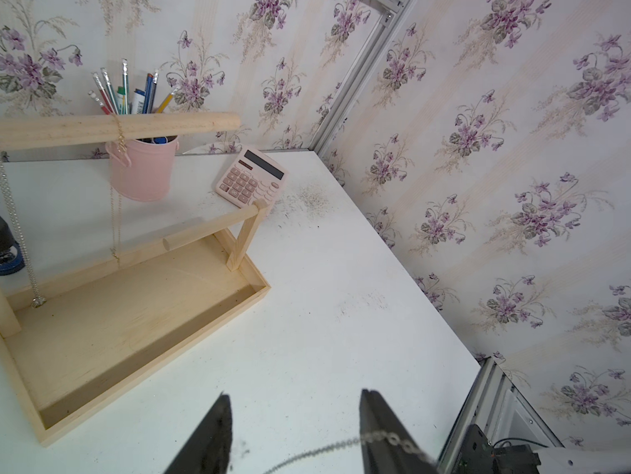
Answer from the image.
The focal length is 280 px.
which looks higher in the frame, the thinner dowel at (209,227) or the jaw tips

The thinner dowel at (209,227) is higher in the frame.

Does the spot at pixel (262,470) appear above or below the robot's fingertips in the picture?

In the picture, the spot at pixel (262,470) is below the robot's fingertips.

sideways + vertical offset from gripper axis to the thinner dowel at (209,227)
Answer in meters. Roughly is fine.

The sideways and vertical offset from the gripper's axis to the thinner dowel at (209,227) is 0.11 m to the left and 0.04 m down.

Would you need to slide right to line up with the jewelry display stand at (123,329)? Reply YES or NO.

NO

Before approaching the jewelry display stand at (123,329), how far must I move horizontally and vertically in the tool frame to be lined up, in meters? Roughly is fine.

It's 0.23 m to the left and 0.16 m down.

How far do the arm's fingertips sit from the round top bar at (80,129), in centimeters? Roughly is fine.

23 cm from the fingertips.

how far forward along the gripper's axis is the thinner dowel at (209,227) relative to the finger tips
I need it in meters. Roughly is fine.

0.24 m from the fingertips.

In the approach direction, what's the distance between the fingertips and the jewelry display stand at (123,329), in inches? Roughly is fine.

Still 8 in.

